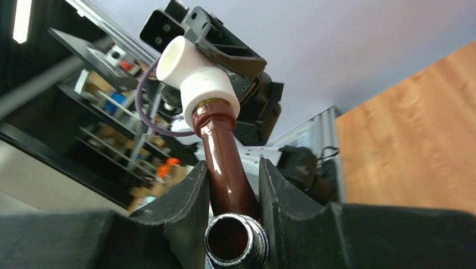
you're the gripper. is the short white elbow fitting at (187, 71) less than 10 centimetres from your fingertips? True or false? True.
